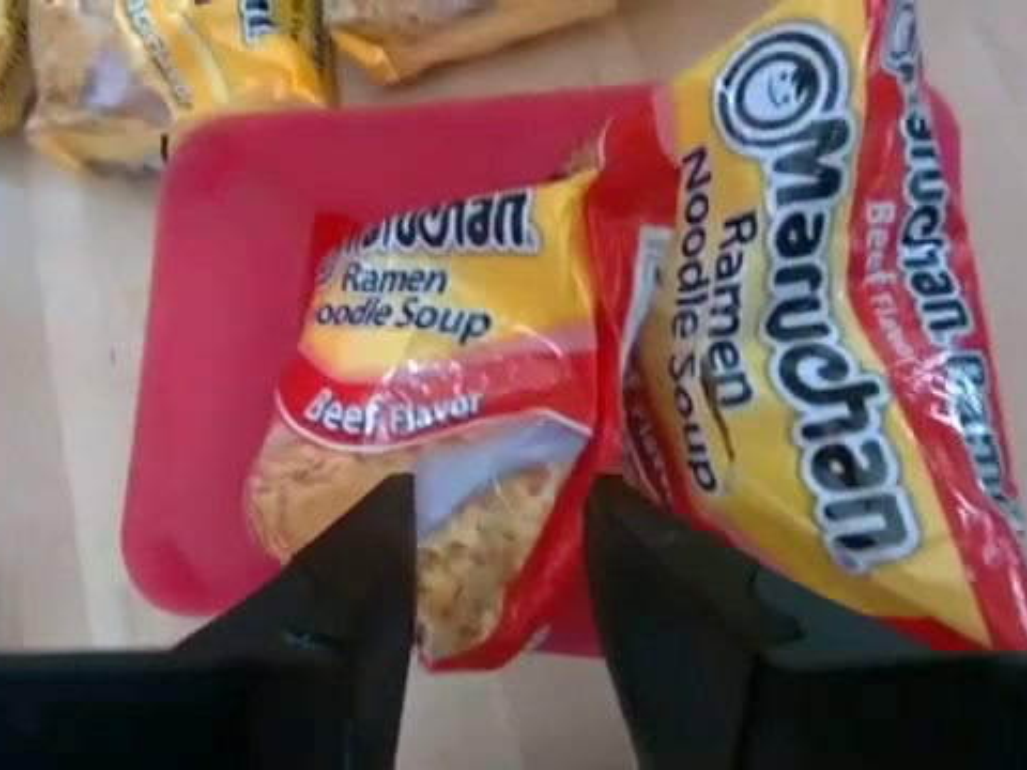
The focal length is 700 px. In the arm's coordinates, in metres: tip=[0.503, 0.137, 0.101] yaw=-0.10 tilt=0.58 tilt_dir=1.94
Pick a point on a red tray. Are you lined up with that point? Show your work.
Red tray: at (272, 170)
Where the gripper would land: (538, 503)
Error right in the image ≈ -0.077 m
Error up in the image ≈ 0.090 m
Image right, in the arm's axes = (cos(yaw), sin(yaw)) = (cos(-0.10), sin(-0.10)) = (0.995, -0.100)
Image up, in the arm's axes = (-sin(yaw), cos(yaw)) = (0.100, 0.995)
Move = error right × image right + error up × image up = -0.077 × (0.995, -0.100) + 0.090 × (0.100, 0.995) = (-0.068, 0.097) m
Goal = tip + move = (0.503, 0.137) + (-0.068, 0.097) = (0.435, 0.234) m
Distance to move = √((-0.068)² + 0.097²) = 0.118 m
Lined up (within 0.02 m)? 0.118 ≥ 0.02, so no
